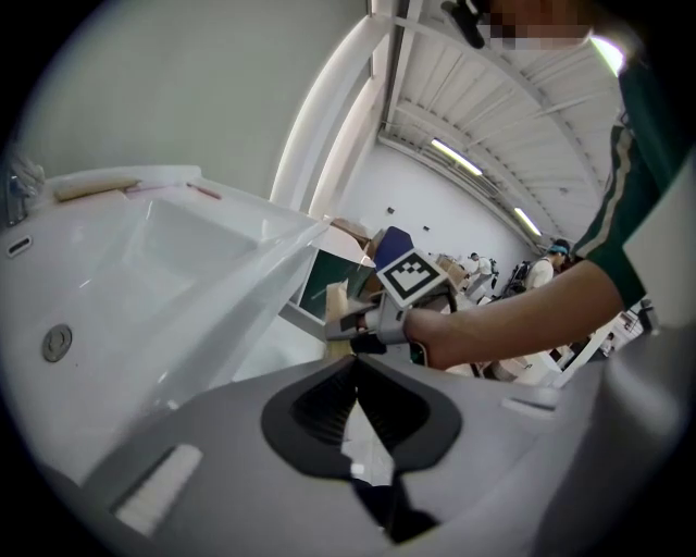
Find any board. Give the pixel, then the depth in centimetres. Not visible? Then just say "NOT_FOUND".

(x=337, y=302), 27.0 centimeters

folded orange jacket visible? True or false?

false

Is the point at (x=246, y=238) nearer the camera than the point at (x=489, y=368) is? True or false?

true

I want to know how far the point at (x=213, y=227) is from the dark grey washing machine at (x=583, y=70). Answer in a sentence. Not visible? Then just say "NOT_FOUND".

NOT_FOUND

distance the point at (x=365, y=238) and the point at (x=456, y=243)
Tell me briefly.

~366.7 centimeters

